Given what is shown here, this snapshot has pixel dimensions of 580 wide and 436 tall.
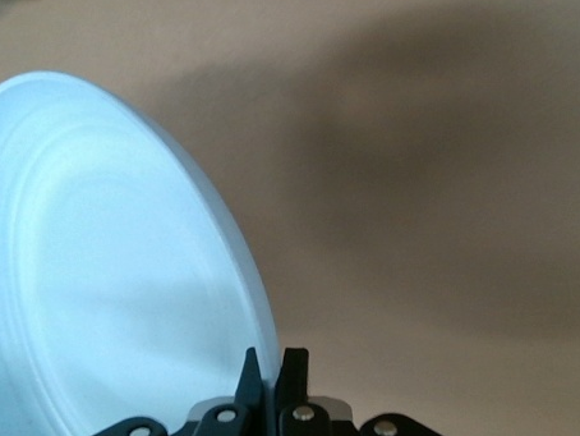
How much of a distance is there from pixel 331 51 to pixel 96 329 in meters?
0.197

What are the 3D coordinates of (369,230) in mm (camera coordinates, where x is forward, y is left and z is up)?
(327, -53, -8)

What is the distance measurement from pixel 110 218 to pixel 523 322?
0.250 m

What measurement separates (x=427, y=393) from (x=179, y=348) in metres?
0.226

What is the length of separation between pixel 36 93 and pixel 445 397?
0.320 metres

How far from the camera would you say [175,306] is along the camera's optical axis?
20.2 centimetres

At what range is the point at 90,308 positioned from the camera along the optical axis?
0.228 m

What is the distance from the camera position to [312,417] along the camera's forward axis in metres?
0.118

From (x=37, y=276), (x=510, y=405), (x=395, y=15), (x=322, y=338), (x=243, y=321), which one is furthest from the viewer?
(x=322, y=338)

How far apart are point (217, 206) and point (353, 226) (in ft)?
0.628

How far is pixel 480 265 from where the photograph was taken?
0.303 meters

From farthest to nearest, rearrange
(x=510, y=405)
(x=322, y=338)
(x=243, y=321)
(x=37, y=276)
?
1. (x=322, y=338)
2. (x=510, y=405)
3. (x=37, y=276)
4. (x=243, y=321)

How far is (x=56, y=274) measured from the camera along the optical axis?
232 millimetres

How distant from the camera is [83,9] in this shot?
0.360 meters

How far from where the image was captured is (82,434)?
0.785ft

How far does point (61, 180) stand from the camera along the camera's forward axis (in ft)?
0.695

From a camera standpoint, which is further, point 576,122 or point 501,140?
point 501,140

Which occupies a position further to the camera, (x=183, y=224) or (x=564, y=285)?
(x=564, y=285)

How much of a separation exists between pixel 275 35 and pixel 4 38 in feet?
0.822

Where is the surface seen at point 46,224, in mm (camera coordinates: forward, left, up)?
(226, 109, -3)

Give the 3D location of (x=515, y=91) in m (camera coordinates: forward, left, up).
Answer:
(0.255, -0.120, 0.067)

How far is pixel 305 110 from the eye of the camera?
1.027ft
